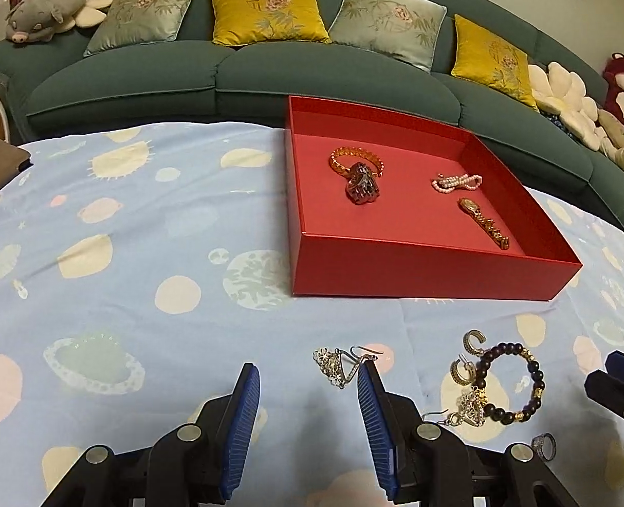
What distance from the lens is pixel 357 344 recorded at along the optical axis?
17.6 centimetres

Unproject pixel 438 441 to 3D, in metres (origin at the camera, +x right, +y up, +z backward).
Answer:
(0.032, -0.046, -0.065)

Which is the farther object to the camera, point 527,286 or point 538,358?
point 527,286

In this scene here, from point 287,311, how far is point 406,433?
122 millimetres

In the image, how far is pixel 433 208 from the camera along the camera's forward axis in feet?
0.96

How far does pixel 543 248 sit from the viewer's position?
0.805 ft

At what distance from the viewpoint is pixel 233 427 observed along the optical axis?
8.0 cm

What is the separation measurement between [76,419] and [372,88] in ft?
2.96

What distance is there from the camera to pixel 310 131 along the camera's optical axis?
0.35 meters

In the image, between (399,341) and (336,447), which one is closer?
(336,447)

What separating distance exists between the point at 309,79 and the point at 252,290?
2.465ft

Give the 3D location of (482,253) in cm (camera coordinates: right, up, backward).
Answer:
(10.5, 0.3, -17.7)

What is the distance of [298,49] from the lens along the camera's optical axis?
2.821 ft

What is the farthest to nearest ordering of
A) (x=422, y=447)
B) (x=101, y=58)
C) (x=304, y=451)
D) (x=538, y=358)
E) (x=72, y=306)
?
1. (x=101, y=58)
2. (x=538, y=358)
3. (x=72, y=306)
4. (x=304, y=451)
5. (x=422, y=447)

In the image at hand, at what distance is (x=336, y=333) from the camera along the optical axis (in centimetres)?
18.0

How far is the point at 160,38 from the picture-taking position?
2.867ft

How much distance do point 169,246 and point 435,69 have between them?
135.4 cm

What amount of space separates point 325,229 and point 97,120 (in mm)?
926

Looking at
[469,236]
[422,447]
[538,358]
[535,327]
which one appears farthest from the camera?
[469,236]

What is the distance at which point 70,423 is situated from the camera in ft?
0.37

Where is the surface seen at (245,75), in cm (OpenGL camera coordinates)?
(-17.4, 48.2, -74.9)

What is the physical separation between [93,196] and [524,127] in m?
1.16

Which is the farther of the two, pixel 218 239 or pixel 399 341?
pixel 218 239
